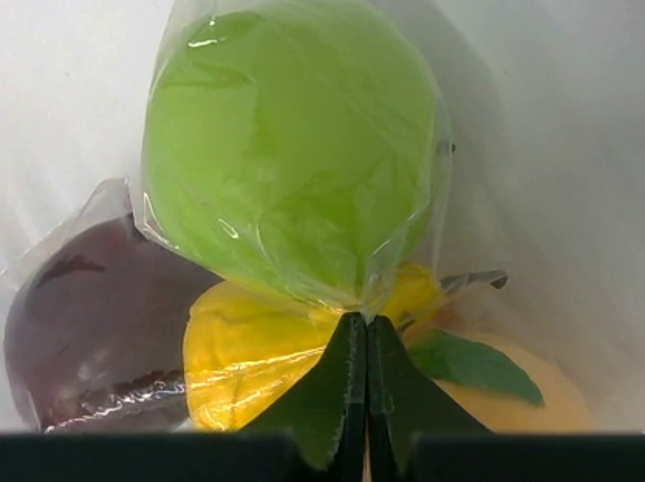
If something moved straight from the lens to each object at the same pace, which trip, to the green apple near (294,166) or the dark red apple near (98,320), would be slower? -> The dark red apple.
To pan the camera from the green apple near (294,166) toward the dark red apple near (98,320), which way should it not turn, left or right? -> Right.
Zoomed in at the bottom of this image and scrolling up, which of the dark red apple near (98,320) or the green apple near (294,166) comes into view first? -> The dark red apple.
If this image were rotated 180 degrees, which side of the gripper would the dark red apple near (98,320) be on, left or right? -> Right.
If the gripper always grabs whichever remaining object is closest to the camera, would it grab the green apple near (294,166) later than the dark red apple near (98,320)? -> No.
